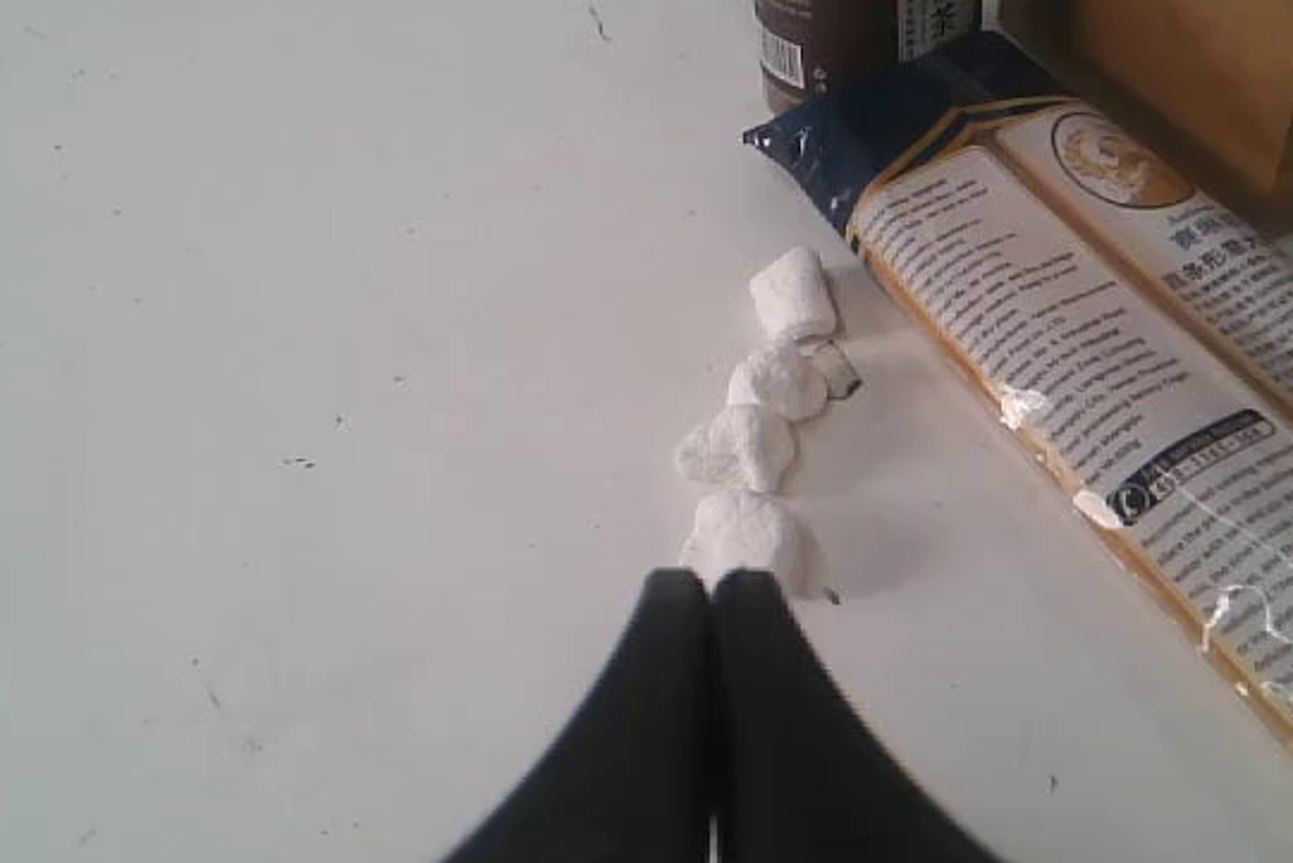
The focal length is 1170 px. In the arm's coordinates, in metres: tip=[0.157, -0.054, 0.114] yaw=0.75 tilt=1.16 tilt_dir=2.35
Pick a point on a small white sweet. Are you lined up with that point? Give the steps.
Small white sweet: pixel (742, 448)
Where the gripper would land if it went straight down: below the image
Error right in the image: about 0.000 m
Error up in the image: about 0.125 m
Image right, in the arm's axes = (cos(yaw), sin(yaw)) = (cos(0.75), sin(0.75)) = (0.732, 0.682)
Image up, in the arm's axes = (-sin(yaw), cos(yaw)) = (-0.682, 0.732)
Move = error right * image right + error up * image up = 0.000 * (0.732, 0.682) + 0.125 * (-0.682, 0.732) = (-0.085, 0.091) m
Goal = tip + move = (0.157, -0.054) + (-0.085, 0.091) = (0.072, 0.037) m
Distance to move = sqrt((-0.085)^2 + 0.091^2) = 0.125 m
Lined up (within 0.02 m)? 0.125 >= 0.02, so no
